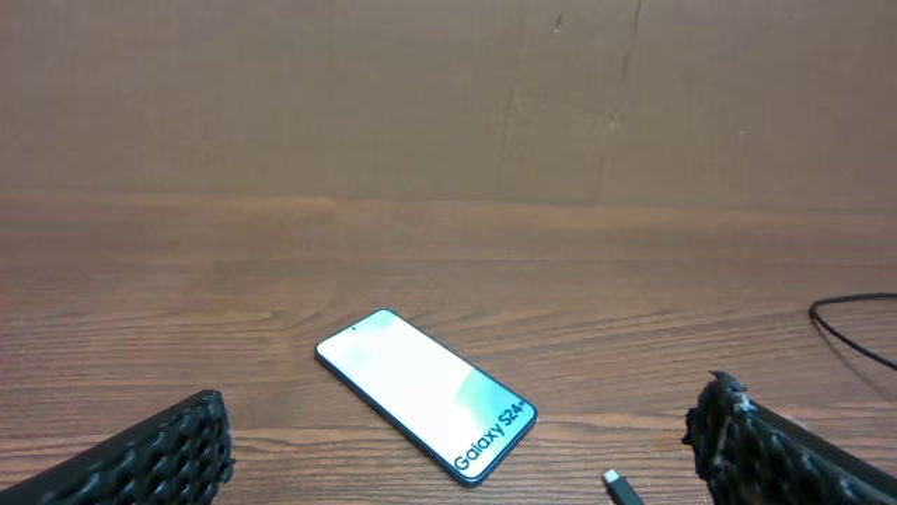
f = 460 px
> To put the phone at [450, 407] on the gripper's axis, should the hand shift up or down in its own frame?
down
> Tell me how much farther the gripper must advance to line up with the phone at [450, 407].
roughly 0.155 m
